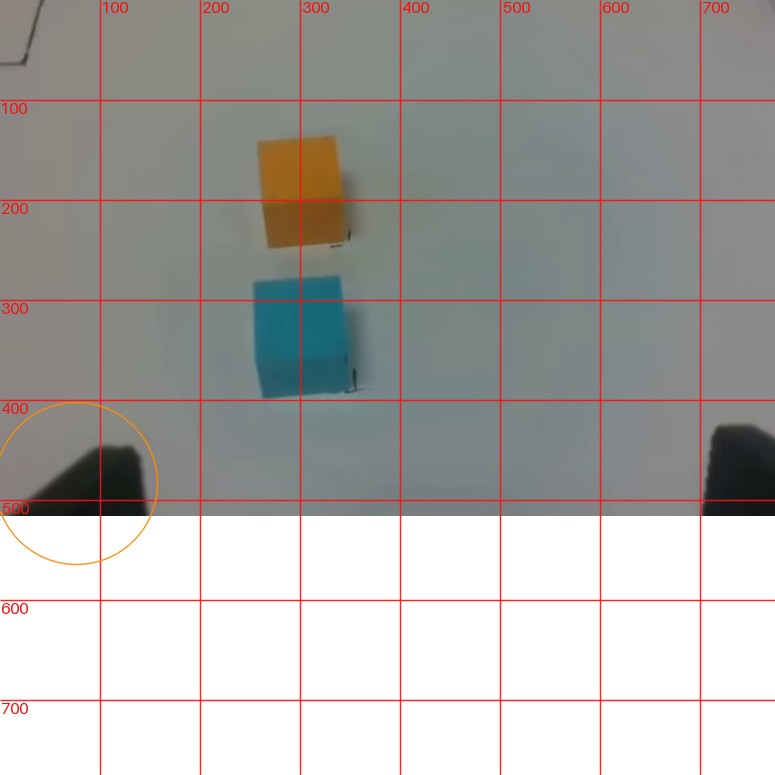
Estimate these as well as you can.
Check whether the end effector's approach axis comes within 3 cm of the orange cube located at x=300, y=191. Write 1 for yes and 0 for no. 0
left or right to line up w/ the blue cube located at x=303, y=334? left
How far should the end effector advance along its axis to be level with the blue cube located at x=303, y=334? 21.9 cm
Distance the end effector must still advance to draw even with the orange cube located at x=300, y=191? 28.3 cm
